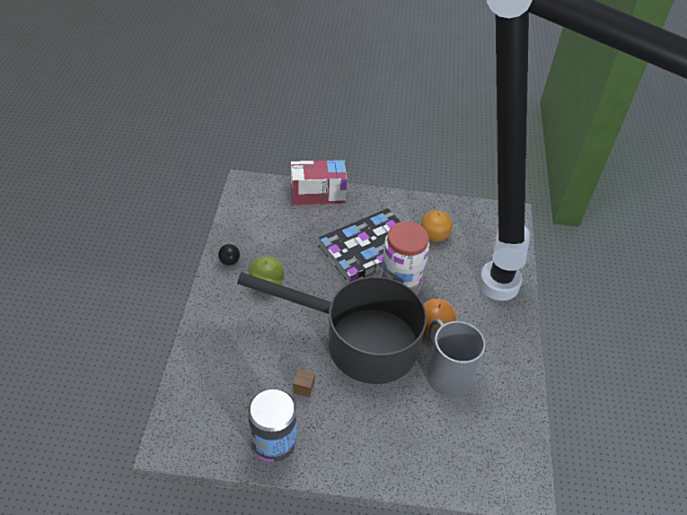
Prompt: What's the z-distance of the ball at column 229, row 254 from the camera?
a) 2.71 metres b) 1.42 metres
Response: b

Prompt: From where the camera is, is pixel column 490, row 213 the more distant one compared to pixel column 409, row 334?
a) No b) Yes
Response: b

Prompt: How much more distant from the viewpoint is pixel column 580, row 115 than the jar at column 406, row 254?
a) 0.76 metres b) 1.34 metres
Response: b

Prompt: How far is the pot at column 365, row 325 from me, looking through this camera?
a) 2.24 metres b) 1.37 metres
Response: b

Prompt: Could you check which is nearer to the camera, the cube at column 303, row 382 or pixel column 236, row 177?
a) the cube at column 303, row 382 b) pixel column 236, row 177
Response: a

